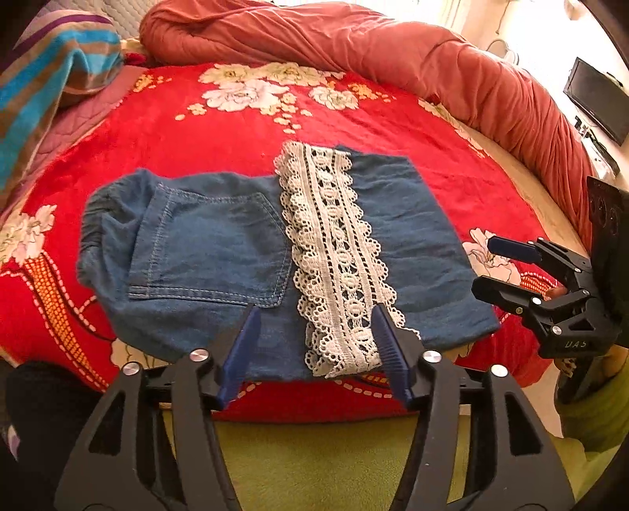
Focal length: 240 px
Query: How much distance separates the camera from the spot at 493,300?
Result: 130mm.
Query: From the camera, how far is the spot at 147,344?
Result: 107mm.
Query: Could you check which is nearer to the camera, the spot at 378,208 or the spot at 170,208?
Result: The spot at 170,208.
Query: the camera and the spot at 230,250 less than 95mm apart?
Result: Nope.
